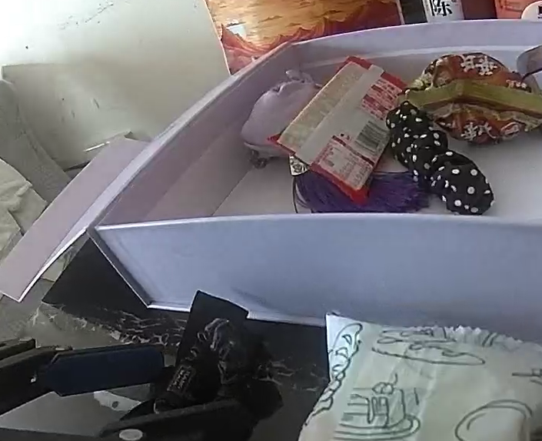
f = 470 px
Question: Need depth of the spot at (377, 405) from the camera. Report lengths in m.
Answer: 0.111

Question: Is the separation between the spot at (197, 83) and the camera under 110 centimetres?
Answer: Yes.

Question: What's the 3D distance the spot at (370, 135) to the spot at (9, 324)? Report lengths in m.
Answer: 0.818

